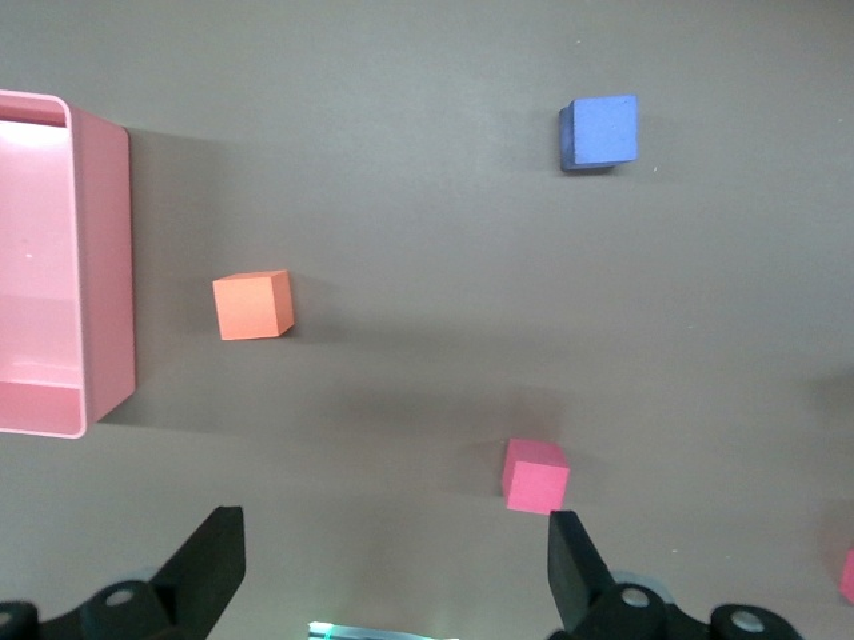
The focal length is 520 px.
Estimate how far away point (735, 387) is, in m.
0.593
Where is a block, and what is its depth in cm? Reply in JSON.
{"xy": [597, 126], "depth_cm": 47.9}
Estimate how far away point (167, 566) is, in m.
0.117
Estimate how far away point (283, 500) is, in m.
0.634
